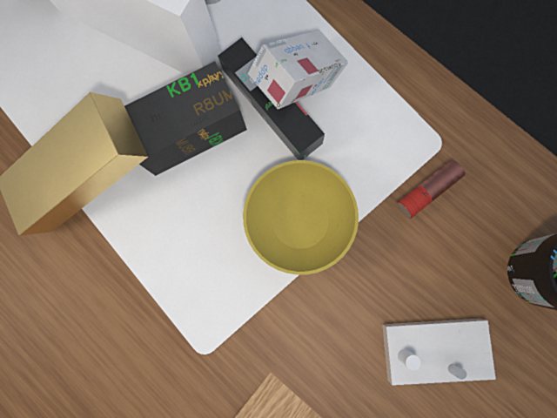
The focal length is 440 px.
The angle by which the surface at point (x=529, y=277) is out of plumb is 2°.
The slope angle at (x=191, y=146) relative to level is 90°.
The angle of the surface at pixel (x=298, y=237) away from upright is 90°.
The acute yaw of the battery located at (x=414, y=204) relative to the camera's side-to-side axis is 38°.
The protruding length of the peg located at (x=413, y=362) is 32mm.
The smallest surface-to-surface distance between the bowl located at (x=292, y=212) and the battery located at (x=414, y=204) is 49mm.
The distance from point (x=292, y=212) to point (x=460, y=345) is 203mm.
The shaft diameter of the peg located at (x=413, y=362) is 13mm.
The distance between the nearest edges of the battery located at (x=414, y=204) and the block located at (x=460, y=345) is 102mm.
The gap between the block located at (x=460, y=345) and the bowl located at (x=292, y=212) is 78mm.
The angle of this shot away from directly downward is 9°.
